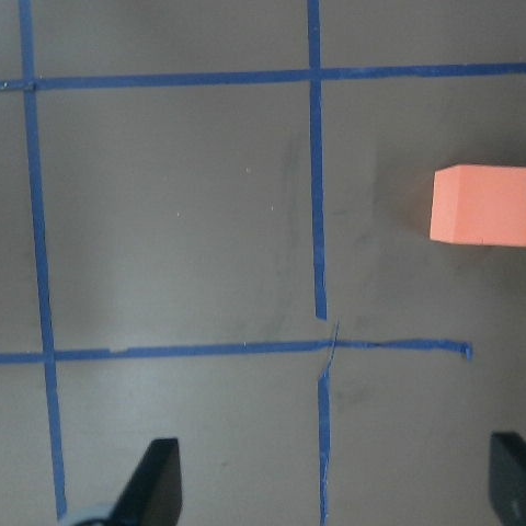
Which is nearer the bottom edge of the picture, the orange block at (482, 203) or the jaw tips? The jaw tips.
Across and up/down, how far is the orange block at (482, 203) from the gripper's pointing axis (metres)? Right: 0.129 m and up: 0.081 m.
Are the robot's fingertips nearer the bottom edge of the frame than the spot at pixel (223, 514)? No.
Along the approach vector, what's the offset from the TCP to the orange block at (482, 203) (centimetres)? About 23.5 cm.
